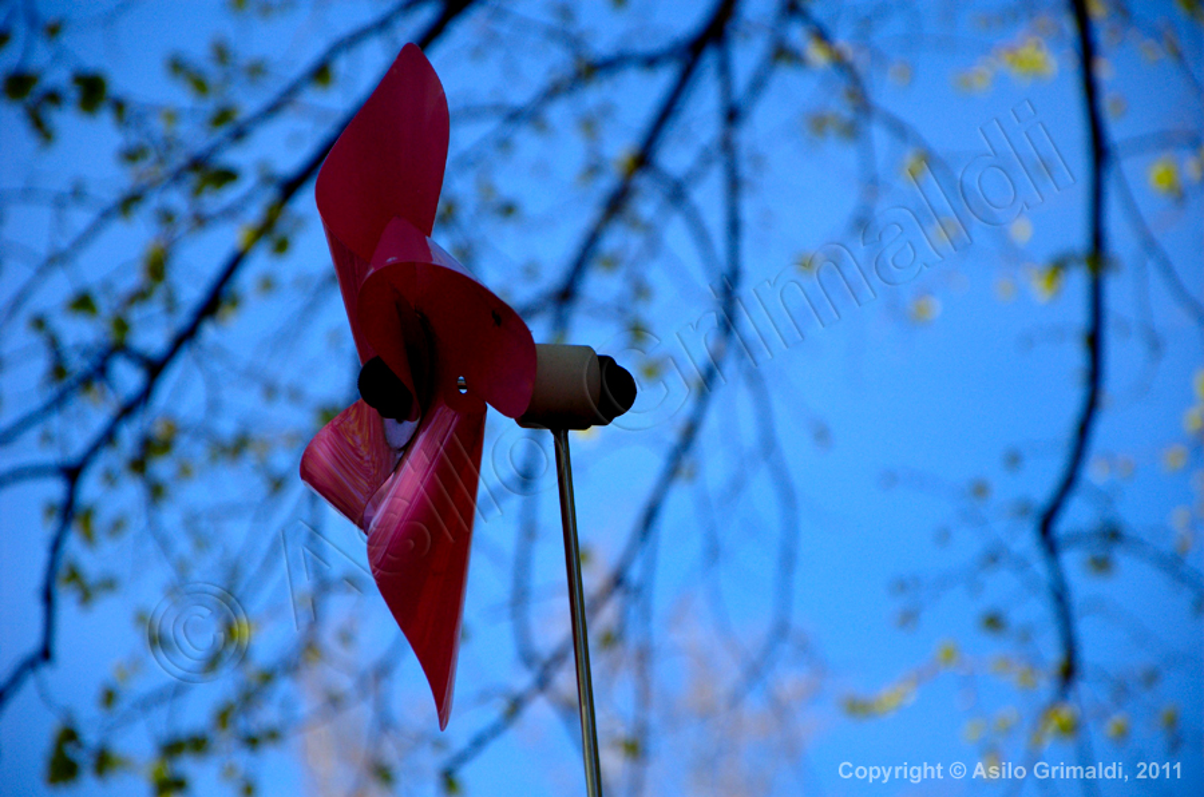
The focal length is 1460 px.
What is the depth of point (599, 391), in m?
0.562
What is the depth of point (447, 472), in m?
0.555
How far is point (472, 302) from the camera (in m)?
0.529
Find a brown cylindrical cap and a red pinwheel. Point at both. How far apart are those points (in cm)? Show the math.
Brown cylindrical cap: at (577, 389), depth ≈ 56.1 cm
Red pinwheel: at (414, 365), depth ≈ 57.2 cm
Offset in the image plane ≈ 6.5 cm
Depth offset = 57.2 − 56.1 = 1.1 cm
Straight-line distance = √(offset in the image plane² + depth offset²) = √(6.5² + 1.1²) = 6.6 cm
